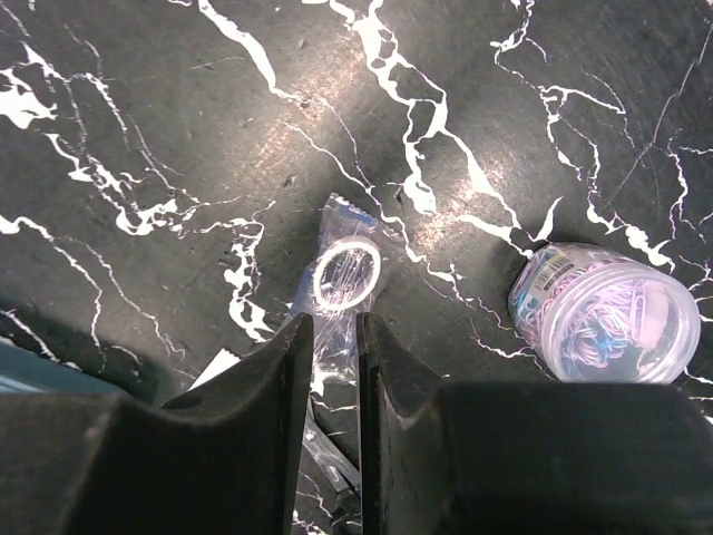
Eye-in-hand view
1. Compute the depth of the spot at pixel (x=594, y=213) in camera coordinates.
~211 millimetres
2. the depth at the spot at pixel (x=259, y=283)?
~221 millimetres
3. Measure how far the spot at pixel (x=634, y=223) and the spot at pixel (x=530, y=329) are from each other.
~77 millimetres
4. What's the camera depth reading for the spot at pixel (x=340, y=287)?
~219 millimetres
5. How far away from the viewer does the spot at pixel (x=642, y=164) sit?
~204 millimetres
